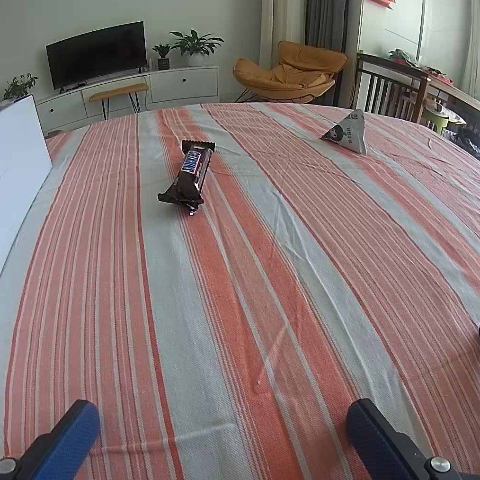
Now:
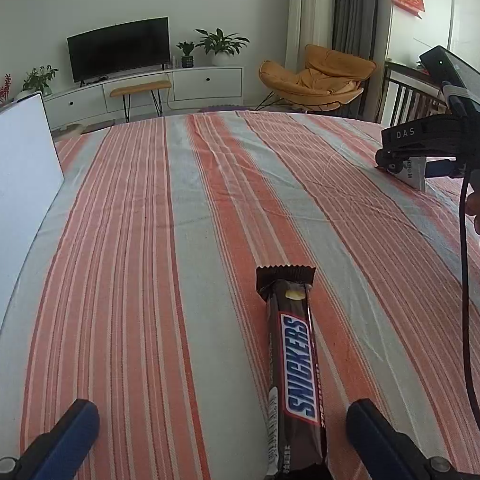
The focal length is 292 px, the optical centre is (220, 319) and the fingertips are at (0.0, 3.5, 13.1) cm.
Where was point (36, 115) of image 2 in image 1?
[28, 113]
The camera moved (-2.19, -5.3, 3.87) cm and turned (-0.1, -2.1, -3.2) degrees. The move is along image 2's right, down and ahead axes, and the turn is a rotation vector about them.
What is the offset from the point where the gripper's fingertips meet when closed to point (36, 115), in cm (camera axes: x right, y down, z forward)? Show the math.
Same point in image 1: (28, 113)
Lens distortion: too large to triangulate
Depth by eye ~ 16.3 cm
Right of the camera ~ -15.5 cm
Down from the camera ~ -17.2 cm
From the fingertips = (right, down, depth) - fingertips = (-15.5, -17.2, 16.3) - (0.0, 3.5, 13.1) = (-15.5, -20.7, 3.2) cm
Would closing now pinch that exact spot? no
